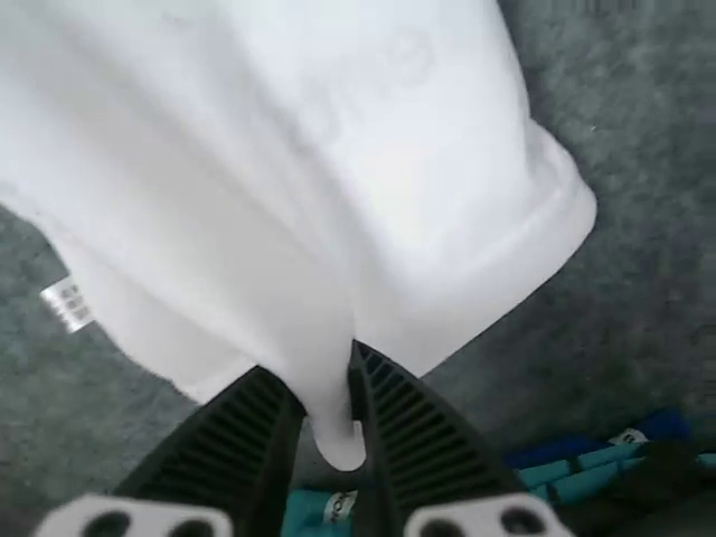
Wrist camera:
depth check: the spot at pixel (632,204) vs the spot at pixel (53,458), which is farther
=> The spot at pixel (53,458)
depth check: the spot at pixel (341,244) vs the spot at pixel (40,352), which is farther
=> The spot at pixel (40,352)
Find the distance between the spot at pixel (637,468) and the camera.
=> ~172 millimeters
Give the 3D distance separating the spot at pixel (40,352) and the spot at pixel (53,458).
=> ~49 millimeters
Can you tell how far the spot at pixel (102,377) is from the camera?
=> ~180 millimeters
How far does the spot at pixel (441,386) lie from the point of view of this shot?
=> ~187 millimeters
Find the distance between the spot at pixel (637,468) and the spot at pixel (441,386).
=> ~70 millimeters
